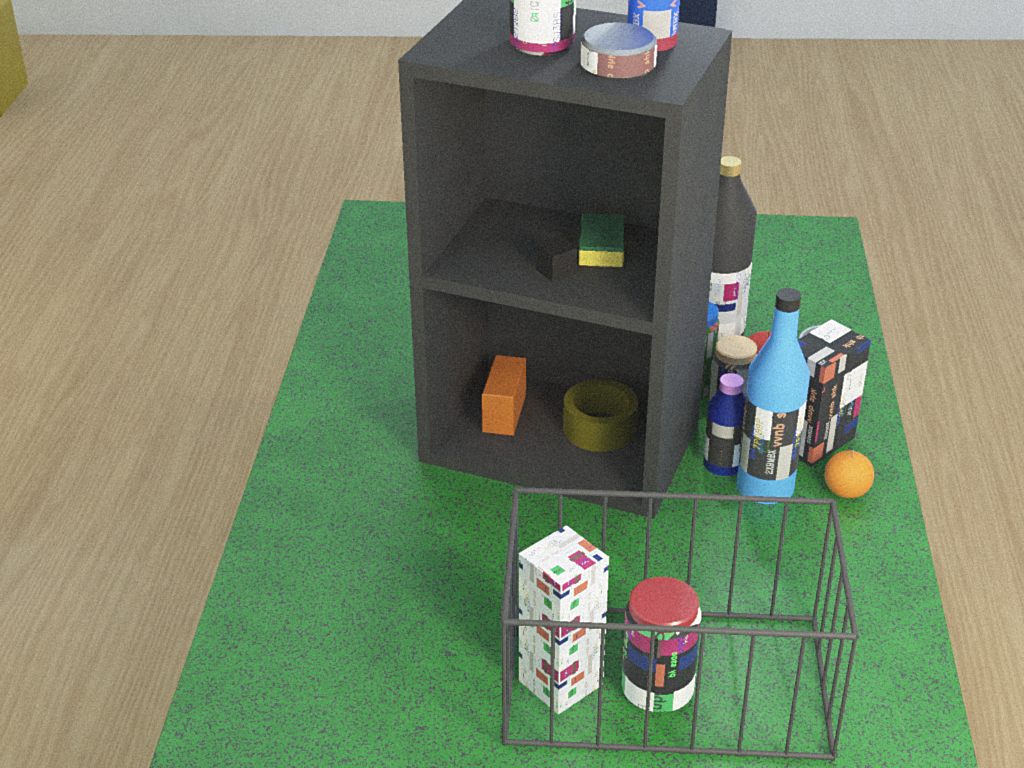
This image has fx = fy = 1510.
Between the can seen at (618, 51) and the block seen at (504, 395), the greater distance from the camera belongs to the block.
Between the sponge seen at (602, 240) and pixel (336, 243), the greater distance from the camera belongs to pixel (336, 243).
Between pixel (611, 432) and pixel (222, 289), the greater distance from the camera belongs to pixel (222, 289).
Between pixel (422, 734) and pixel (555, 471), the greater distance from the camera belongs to pixel (555, 471).
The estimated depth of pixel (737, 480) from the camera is 6.6 feet.
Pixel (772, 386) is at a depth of 6.1 feet.
